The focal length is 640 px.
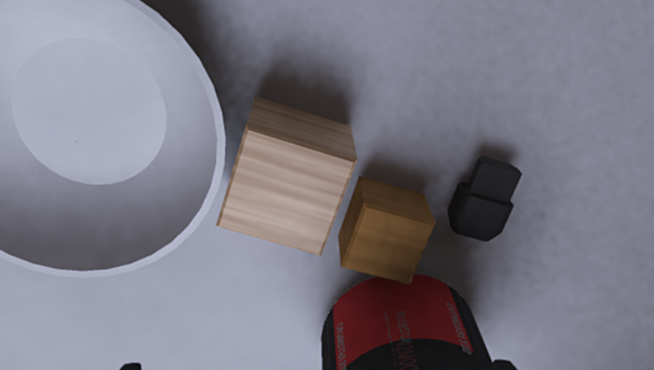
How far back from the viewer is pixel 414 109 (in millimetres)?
267

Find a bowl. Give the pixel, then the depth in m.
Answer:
(67,124), 0.262 m

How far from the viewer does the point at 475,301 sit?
305mm

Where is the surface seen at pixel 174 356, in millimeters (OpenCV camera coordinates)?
(-74, 84, 313)

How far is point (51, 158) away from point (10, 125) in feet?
0.067

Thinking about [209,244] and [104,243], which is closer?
[104,243]

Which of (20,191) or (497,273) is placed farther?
(497,273)

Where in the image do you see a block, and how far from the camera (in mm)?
[289, 177], 233 mm

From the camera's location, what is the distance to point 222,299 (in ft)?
0.987

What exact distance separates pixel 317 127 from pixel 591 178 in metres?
0.126

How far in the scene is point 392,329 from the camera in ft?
0.834

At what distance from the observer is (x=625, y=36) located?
0.846ft

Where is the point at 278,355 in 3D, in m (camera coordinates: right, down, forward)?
(-0.024, 0.083, 0.314)

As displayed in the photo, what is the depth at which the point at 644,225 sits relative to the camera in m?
0.292

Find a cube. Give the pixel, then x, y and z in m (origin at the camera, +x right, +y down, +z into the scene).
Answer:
(384,230), at (0.023, 0.018, 0.255)

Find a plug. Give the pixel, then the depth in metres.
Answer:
(483,199), 0.268 metres

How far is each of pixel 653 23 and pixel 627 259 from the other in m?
0.108

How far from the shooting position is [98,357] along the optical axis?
1.023ft

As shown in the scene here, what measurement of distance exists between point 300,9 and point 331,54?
22 mm

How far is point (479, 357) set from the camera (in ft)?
0.819
